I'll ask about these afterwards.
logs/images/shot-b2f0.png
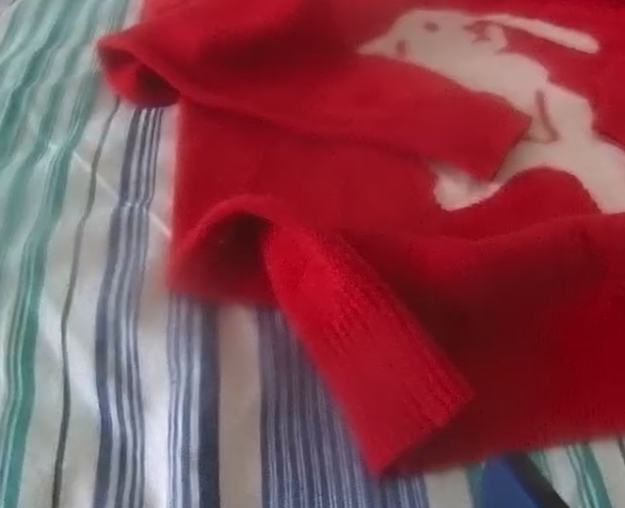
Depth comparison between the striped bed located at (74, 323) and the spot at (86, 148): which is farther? The spot at (86, 148) is deeper.
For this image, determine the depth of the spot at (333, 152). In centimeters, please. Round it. Somewhere near 27 centimetres.
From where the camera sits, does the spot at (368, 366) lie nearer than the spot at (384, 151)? Yes
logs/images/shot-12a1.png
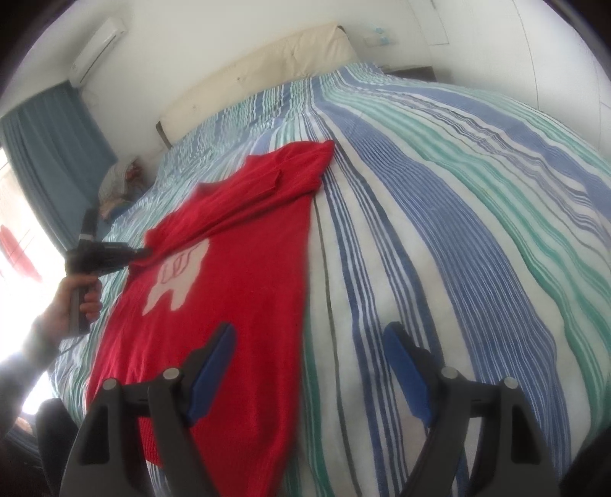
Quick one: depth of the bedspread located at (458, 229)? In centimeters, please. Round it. Roughly 14 centimetres.
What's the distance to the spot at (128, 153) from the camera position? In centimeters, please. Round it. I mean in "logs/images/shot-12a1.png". Maybe 170 centimetres.
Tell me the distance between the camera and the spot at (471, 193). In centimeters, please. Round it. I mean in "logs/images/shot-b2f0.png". Looks like 25 centimetres.
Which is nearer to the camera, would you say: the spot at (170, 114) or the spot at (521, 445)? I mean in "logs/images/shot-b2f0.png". The spot at (521, 445), by the look of it.
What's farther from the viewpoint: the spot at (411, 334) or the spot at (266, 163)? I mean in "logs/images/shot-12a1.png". It's the spot at (266, 163).
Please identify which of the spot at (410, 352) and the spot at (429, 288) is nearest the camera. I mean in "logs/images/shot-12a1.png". It's the spot at (410, 352).
